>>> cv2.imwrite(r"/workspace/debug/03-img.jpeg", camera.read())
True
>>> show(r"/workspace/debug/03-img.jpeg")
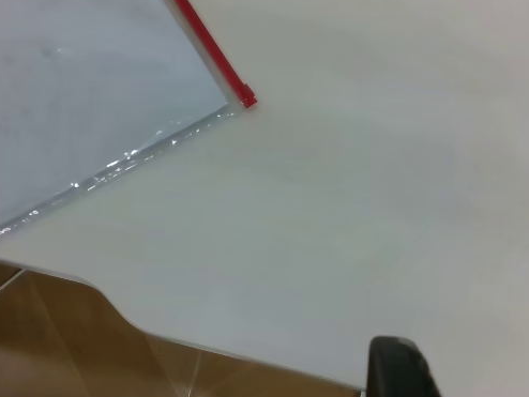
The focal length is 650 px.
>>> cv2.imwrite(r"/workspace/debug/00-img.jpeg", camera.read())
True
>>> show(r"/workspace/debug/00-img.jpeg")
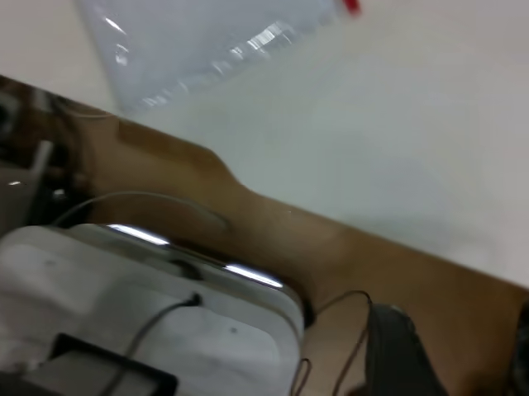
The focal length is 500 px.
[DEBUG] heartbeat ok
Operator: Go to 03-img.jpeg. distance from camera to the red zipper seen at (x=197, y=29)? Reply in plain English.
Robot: Looking through the camera, the red zipper seen at (x=197, y=29) is about 52.7 cm away.
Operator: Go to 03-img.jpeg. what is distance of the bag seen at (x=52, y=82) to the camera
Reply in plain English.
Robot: Seen from the camera, the bag seen at (x=52, y=82) lies at a depth of 51.0 cm.
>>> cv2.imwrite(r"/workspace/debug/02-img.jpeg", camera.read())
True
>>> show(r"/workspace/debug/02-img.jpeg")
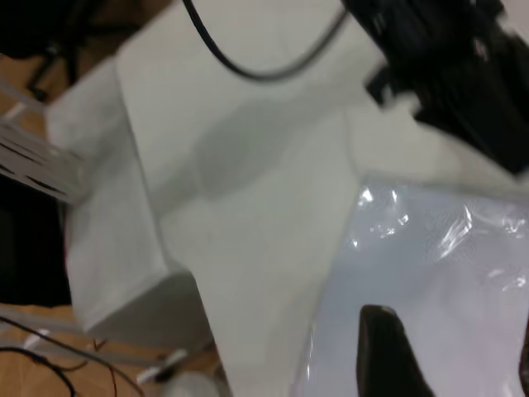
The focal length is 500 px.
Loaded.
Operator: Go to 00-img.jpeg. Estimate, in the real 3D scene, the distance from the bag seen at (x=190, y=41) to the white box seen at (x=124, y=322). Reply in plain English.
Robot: The direct distance between the bag seen at (x=190, y=41) and the white box seen at (x=124, y=322) works out to 44.5 cm.
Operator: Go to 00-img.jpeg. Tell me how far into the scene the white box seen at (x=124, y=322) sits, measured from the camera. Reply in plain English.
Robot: The camera sees the white box seen at (x=124, y=322) at a depth of 74.4 cm.
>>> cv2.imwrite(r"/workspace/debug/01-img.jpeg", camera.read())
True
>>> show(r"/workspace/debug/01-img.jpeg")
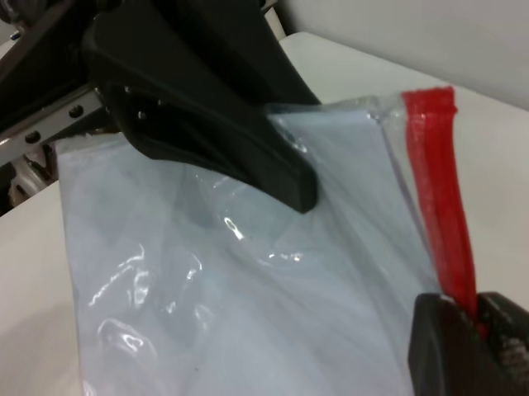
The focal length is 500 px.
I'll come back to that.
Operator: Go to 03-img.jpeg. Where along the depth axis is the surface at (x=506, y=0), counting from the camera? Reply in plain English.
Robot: The distance between the lens and the surface at (x=506, y=0) is 53.4 cm.
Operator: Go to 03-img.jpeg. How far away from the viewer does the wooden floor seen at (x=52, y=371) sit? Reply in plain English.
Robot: The picture puts the wooden floor seen at (x=52, y=371) at a depth of 130.3 cm.
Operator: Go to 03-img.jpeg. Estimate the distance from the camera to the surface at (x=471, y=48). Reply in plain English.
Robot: The depth at the surface at (x=471, y=48) is 52.0 cm.
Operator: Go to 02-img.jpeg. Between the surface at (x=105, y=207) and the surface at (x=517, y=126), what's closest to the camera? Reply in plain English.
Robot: When the surface at (x=105, y=207) and the surface at (x=517, y=126) are compared by distance to the camera, the closer is the surface at (x=517, y=126).
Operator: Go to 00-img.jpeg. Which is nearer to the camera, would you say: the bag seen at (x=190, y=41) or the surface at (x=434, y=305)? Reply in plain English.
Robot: Comparing how far the bag seen at (x=190, y=41) and the surface at (x=434, y=305) are from the camera, the nearer is the bag seen at (x=190, y=41).
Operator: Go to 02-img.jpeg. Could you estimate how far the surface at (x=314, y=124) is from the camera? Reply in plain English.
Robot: In camera coordinates, the surface at (x=314, y=124) has a depth of 55.7 cm.
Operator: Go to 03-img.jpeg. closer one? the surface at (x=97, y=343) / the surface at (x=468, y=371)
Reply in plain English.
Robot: Out of the surface at (x=97, y=343) and the surface at (x=468, y=371), closest to the camera is the surface at (x=468, y=371).
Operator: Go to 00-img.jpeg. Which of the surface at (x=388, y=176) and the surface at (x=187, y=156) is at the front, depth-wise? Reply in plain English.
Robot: The nearer to the camera, of the surface at (x=388, y=176) and the surface at (x=187, y=156), is the surface at (x=388, y=176).
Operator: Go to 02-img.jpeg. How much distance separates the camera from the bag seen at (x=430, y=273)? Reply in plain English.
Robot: The bag seen at (x=430, y=273) is at a depth of 43.8 cm.
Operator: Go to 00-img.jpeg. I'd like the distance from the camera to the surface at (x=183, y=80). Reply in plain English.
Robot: The distance from the camera to the surface at (x=183, y=80) comes out to 47.8 cm.
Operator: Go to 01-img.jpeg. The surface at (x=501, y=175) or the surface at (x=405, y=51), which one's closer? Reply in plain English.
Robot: Of the surface at (x=405, y=51) and the surface at (x=501, y=175), the one in front from the camera's view is the surface at (x=501, y=175).
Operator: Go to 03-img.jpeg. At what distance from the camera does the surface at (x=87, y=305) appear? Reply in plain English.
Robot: The depth of the surface at (x=87, y=305) is 134.3 cm.
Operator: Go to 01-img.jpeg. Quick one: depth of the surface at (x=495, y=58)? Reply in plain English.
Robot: The distance from the camera to the surface at (x=495, y=58) is 41.9 cm.
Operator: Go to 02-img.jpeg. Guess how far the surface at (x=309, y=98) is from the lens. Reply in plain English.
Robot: The distance from the camera to the surface at (x=309, y=98) comes out to 57.2 cm.
